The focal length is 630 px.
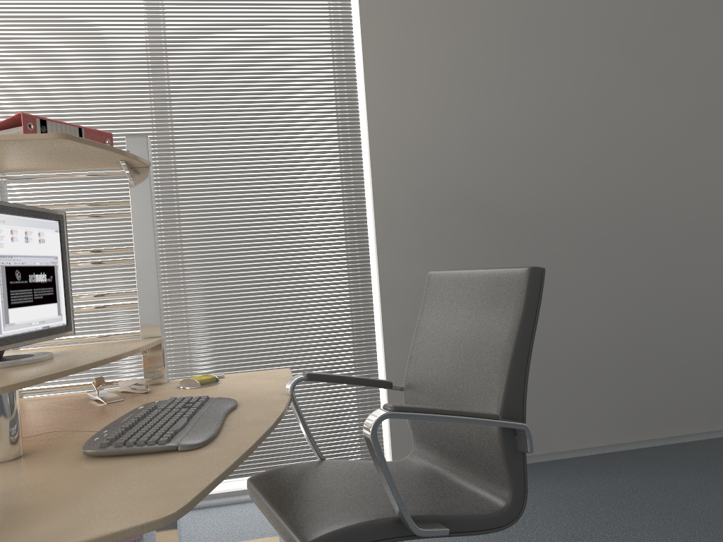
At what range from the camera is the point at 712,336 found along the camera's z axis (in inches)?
135

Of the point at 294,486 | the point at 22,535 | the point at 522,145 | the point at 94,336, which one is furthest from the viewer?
the point at 522,145

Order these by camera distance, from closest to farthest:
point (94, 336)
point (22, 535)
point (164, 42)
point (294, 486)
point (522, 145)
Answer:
point (22, 535) < point (294, 486) < point (94, 336) < point (164, 42) < point (522, 145)

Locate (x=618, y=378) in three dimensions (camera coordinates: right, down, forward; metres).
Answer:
(1.37, 0.57, 3.34)

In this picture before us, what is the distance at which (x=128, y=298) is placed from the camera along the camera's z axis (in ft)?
9.72

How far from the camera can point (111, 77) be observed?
2952 millimetres

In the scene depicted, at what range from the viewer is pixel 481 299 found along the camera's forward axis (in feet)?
5.33

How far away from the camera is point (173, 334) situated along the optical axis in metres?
3.00

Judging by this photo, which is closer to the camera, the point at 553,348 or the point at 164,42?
the point at 164,42

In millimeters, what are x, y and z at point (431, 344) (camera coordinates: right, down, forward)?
(199, 209, 1778)

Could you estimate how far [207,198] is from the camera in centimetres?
303

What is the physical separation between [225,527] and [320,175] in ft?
5.53

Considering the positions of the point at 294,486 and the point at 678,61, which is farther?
the point at 678,61

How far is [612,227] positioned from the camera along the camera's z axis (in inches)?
131

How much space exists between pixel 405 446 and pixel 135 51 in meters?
2.32

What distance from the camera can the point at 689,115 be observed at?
11.2 ft

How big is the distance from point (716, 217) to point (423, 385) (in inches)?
99.5

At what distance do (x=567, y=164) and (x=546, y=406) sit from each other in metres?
1.27

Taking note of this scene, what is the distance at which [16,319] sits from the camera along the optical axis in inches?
62.7

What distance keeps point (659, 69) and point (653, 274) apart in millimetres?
1109

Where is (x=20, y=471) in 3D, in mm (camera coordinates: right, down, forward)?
(-652, 385, 1199)

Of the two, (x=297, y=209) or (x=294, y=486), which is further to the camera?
(x=297, y=209)

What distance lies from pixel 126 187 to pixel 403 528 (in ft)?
7.36
